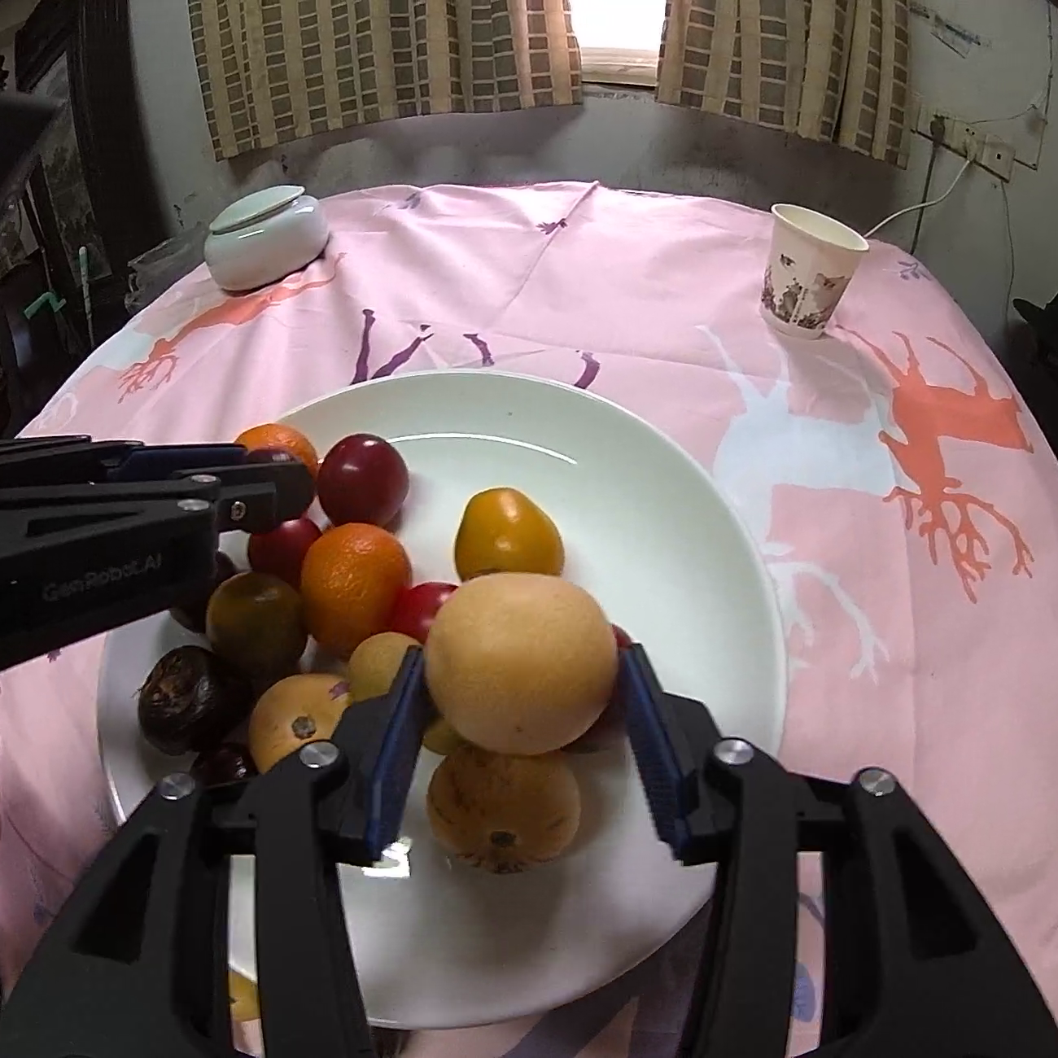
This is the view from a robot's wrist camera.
(1) Someone behind the camera has a finger on the yellow fruit located at (504, 534). Should I tell them to slide it left or right to reach the white jar?
Solution: left
(2) Turn the image a quarter turn counterclockwise. Which of the yellow fruit located at (504, 534) or the white jar would then be further right?
Solution: the yellow fruit
(3) Is it false that the tan round fruit located at (522, 655) is bigger than the white jar in real life?
Solution: yes
(4) Would the white jar have a smaller row number than the yellow fruit located at (504, 534) in an image array where row 0 is the top?
Solution: yes
(5) Putting the white jar and the yellow fruit located at (504, 534) in a lunchbox without changing their sideways order in the image, on which side does the yellow fruit located at (504, 534) end up: left or right?
Solution: right
(6) When the dark brown fruit located at (192, 696) and the tan round fruit located at (522, 655) are slid together sideways, which edge of the tan round fruit located at (522, 655) makes contact, right or left?
Solution: left
